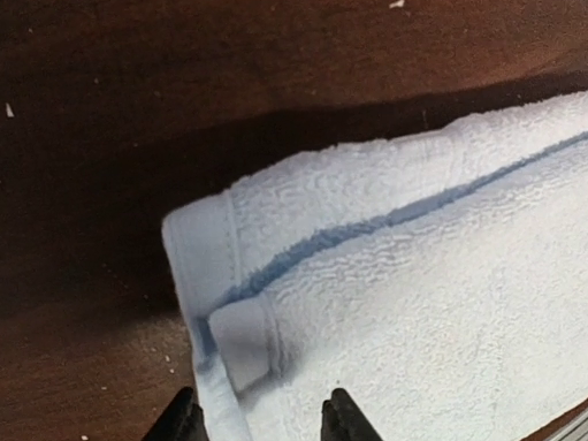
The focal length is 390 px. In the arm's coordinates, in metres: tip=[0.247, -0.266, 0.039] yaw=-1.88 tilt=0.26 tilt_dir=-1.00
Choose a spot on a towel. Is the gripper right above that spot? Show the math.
Towel: pixel (428, 274)
Going straight down, the gripper lands at: (251, 366)
Offset right in the picture ~ 0.059 m
Offset up in the picture ~ 0.024 m
Picture right, in the arm's axes = (cos(yaw), sin(yaw)) = (cos(-1.88), sin(-1.88)) = (-0.304, -0.953)
Picture up, in the arm's axes = (-sin(yaw), cos(yaw)) = (0.953, -0.304)
Move = offset right * picture right + offset up * picture up = 0.059 * (-0.304, -0.953) + 0.024 * (0.953, -0.304) = (0.005, -0.064) m
Target = tip + move = (0.247, -0.266) + (0.005, -0.064) = (0.252, -0.330) m
Length of the move = sqrt(0.005**2 + (-0.064)**2) = 0.064 m
Lined up (within 0.02 m)? 0.064 >= 0.02, so no
